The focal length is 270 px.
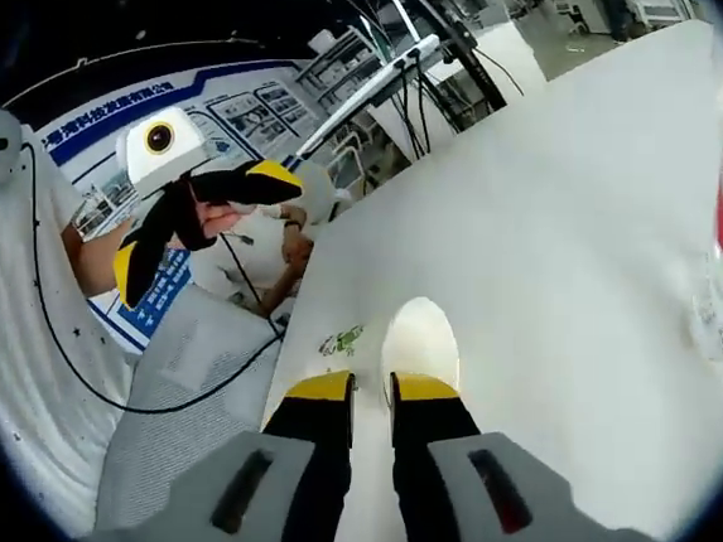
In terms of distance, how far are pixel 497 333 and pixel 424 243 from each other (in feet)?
0.417

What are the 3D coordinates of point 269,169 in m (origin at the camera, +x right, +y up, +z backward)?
(-0.060, 0.065, -0.157)

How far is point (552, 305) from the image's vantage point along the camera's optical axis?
0.411 feet

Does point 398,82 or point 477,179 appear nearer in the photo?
point 477,179

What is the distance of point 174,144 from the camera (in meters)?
0.163

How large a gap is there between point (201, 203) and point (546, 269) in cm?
29.4

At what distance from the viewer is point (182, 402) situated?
9.00 inches

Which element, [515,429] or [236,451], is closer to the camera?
[236,451]

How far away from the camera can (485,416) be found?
0.117m

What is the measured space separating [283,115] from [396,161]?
194.4 centimetres

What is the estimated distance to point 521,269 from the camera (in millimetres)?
156

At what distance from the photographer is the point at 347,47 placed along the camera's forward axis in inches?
138.99

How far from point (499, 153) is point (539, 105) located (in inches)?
4.58

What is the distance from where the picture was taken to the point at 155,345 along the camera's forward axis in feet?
0.814

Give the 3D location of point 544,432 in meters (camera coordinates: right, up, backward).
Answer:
(0.086, -0.080, -0.087)

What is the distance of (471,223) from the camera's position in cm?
21.9

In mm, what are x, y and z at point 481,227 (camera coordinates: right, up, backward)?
(102, 36, -208)

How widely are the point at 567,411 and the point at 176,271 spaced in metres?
1.711

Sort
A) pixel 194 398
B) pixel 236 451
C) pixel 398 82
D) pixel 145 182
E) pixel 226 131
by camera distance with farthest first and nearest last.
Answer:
pixel 226 131 > pixel 398 82 > pixel 194 398 > pixel 145 182 > pixel 236 451

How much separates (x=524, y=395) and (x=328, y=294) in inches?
9.84

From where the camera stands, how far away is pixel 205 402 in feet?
0.800

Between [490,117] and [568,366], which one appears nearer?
[568,366]

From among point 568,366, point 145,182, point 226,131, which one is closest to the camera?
point 568,366
